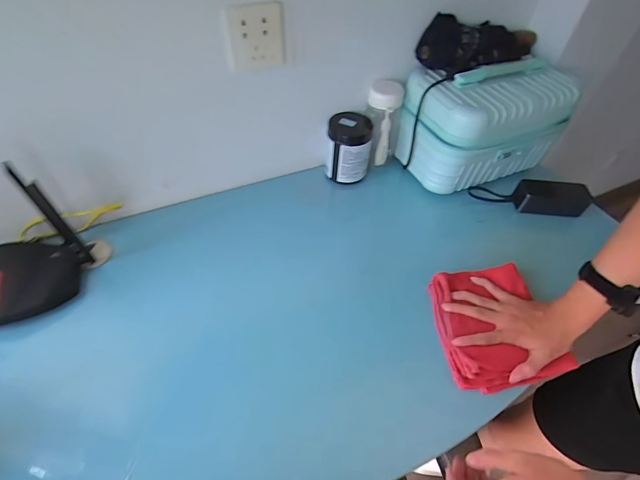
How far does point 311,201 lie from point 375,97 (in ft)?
0.783

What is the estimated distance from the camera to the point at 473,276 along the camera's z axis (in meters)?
0.556

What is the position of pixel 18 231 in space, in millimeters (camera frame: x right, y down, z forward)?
(-515, -15, 579)

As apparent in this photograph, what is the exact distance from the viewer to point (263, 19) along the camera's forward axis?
1.666 ft

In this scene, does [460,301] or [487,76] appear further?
[487,76]

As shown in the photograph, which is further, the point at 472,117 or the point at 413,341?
the point at 413,341

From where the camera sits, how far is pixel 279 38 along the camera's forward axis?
55.9 cm

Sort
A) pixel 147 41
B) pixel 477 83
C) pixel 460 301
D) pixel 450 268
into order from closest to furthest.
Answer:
1. pixel 147 41
2. pixel 460 301
3. pixel 477 83
4. pixel 450 268

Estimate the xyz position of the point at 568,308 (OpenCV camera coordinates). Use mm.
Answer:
(342, 94, 466)

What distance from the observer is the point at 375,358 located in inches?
31.06

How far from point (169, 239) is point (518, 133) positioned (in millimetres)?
667

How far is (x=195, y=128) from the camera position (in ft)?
1.927

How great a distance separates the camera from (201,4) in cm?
39.0

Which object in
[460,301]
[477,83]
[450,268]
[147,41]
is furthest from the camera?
[450,268]

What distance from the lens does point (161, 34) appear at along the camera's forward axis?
43.6cm

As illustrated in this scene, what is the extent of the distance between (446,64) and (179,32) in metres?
0.452

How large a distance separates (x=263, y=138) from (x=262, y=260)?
10.05 inches

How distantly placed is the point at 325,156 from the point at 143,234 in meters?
0.392

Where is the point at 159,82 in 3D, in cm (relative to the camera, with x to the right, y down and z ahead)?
(-23.9, -23.5, 50.3)

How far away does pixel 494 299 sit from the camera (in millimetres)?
522

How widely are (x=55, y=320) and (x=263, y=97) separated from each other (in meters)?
0.504

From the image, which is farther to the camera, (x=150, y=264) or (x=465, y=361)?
(x=150, y=264)

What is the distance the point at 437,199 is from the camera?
701mm
